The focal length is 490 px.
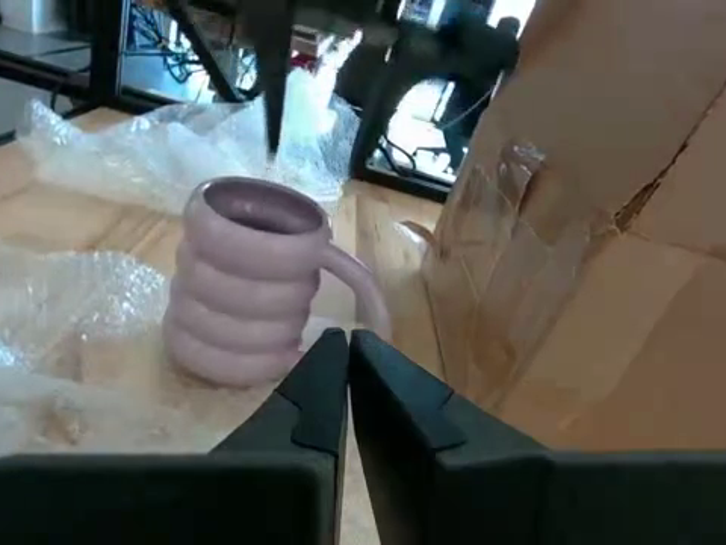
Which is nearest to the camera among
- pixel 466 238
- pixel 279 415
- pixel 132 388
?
pixel 279 415

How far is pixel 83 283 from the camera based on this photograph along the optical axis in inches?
12.65

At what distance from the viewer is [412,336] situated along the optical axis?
0.398 meters

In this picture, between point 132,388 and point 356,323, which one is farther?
point 356,323

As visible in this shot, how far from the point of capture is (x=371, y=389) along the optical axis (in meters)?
0.084

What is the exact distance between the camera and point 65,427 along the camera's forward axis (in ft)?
0.733

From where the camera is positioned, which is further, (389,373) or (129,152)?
(129,152)

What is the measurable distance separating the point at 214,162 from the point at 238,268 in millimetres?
273

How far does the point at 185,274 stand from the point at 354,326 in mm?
169

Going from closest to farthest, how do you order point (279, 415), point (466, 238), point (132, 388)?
point (279, 415)
point (132, 388)
point (466, 238)

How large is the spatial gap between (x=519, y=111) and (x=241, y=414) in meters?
0.263

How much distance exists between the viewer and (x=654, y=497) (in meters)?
0.039

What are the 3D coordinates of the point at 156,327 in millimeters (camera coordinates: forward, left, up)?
(309, 135, -36)

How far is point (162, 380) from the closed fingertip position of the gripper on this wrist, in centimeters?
20.3

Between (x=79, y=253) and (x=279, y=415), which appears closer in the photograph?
(x=279, y=415)

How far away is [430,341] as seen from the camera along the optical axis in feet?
1.313

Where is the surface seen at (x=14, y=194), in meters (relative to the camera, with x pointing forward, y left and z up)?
(0.396, 0.303, 0.068)

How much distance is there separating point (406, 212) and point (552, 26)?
354mm

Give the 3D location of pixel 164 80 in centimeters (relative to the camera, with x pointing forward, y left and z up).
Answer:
(73.7, 31.1, 29.9)

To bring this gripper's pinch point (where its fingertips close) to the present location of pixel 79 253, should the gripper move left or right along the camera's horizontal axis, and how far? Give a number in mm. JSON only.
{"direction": "left", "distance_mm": 215}

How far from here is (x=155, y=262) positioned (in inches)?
14.73

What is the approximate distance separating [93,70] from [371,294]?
627 mm

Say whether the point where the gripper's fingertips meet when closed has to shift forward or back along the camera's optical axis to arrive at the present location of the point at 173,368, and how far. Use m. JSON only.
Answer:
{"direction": "forward", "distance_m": 0.173}

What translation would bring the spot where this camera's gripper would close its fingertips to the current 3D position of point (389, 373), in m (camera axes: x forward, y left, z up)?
(-0.027, -0.005, 0.002)

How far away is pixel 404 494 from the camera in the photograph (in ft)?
0.226

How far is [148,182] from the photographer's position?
17.76 inches
